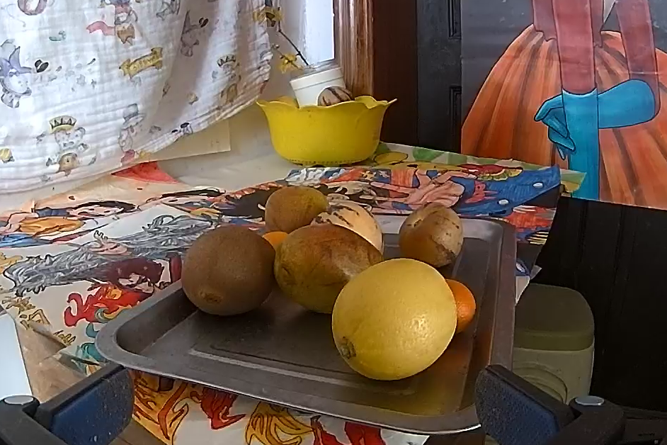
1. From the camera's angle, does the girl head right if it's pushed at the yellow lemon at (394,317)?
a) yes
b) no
b
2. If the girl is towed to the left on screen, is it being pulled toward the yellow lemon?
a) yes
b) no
a
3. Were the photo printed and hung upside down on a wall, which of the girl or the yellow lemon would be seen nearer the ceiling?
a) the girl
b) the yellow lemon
b
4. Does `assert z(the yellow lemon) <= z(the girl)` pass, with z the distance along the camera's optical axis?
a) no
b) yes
b
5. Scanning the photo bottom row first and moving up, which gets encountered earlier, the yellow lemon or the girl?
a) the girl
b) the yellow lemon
b
